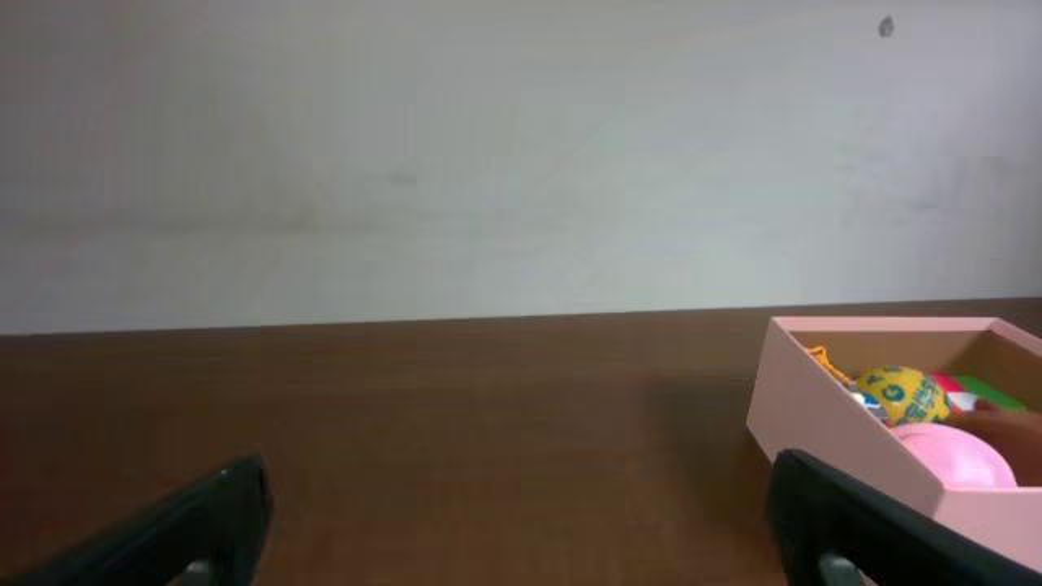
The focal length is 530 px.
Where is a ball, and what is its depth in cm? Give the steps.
Pixel: (906, 391)
Opposite edges: (866, 395), (945, 395)
Size in pixels = 945 - 866 = 79 px
True size ≈ 5.8 cm
Distance from the camera = focal length * true size / size in pixels = 530 * 5.8 / 79 = 38.9 cm
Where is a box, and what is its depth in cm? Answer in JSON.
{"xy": [805, 415], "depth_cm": 36.9}
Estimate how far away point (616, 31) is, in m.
0.546
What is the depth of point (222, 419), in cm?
45.6
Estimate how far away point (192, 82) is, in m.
0.518
